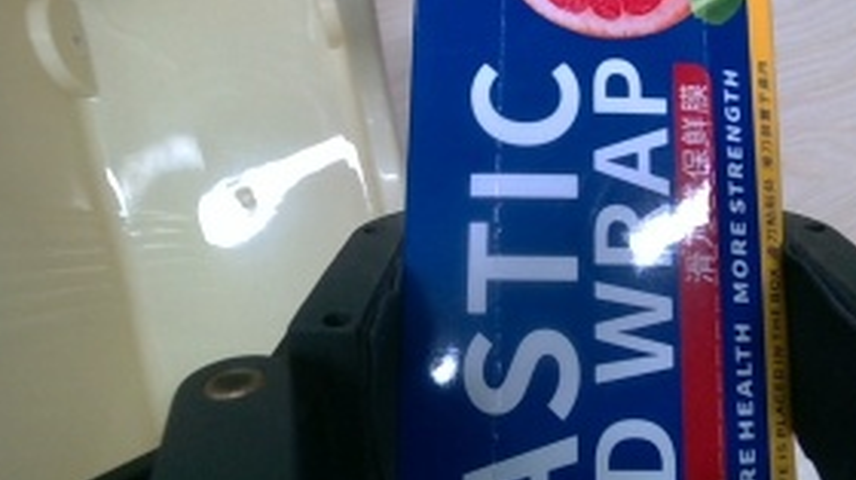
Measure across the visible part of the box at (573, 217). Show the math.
Physical span ≈ 5.0 cm
Endpoints: (408, 217), (781, 217)
Span in the image = 781 - 408 = 373 px
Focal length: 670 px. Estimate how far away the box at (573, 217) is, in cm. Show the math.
Depth = focal length * physical span / span in the image = 670 * 5.0 / 373 = 9.0 cm
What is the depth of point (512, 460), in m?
0.083
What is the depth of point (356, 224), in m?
0.365
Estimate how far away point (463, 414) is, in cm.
8.4
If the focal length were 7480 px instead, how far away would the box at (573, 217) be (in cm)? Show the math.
Depth = focal length * physical span / span in the image = 7480 * 5.0 / 373 = 100.3 cm
